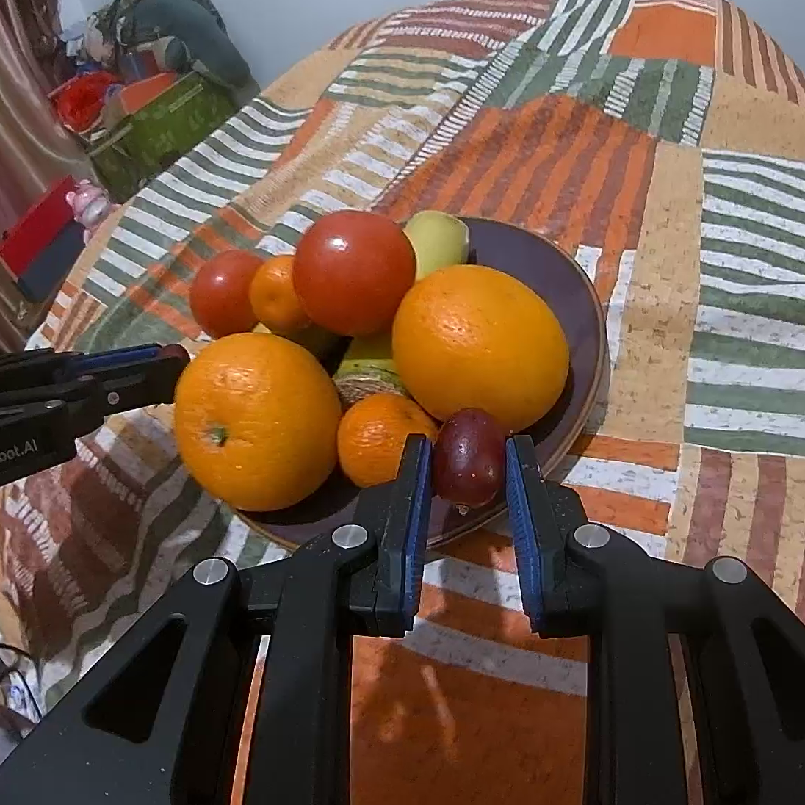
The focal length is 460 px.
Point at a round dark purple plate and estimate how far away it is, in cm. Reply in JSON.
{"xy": [511, 250], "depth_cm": 22.7}
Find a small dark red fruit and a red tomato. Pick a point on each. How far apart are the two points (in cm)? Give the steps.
Small dark red fruit: pixel (470, 445), depth ≈ 11.5 cm
Red tomato: pixel (356, 259), depth ≈ 15.0 cm
Gap in the image plane ≈ 6.6 cm
Depth gap = 15.0 − 11.5 = 3.5 cm
Straight-line distance = √(gap in the image plane² + depth gap²) = √(6.6² + 3.5²) = 7.5 cm
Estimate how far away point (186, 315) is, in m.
0.281
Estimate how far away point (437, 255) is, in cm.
20.9
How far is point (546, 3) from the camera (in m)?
0.468
